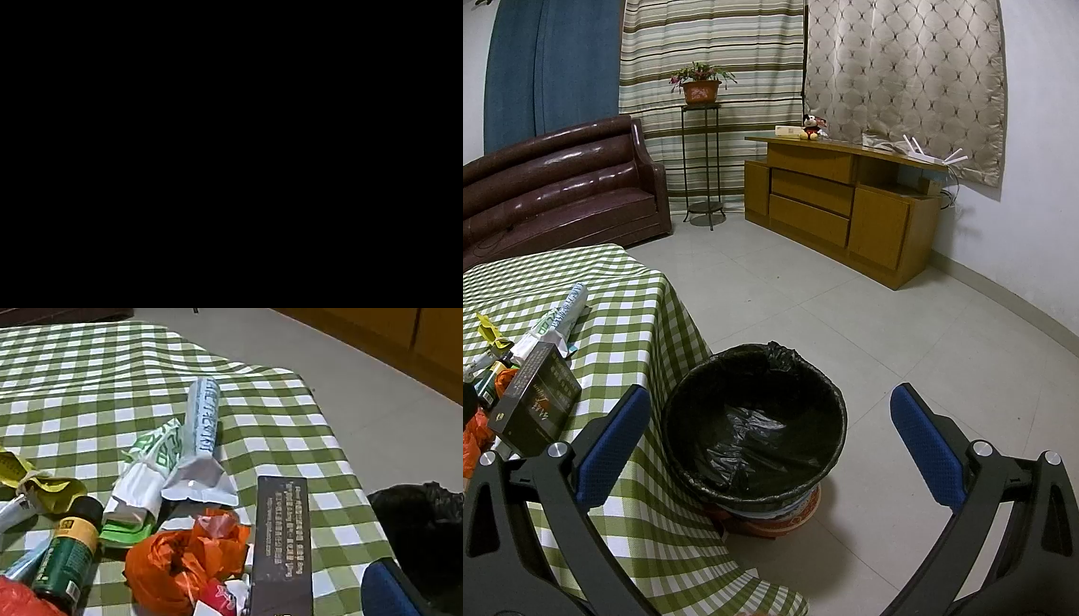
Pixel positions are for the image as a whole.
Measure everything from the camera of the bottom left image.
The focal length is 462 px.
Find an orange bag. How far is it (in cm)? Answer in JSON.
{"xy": [187, 563], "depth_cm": 19.3}
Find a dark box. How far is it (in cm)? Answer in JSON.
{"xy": [281, 586], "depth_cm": 15.1}
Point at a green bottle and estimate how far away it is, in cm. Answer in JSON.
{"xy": [67, 556], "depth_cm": 20.7}
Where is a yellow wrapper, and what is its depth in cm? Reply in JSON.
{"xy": [19, 470], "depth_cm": 27.5}
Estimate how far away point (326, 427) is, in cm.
31.8
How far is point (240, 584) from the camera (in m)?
0.182
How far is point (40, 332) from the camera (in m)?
0.536
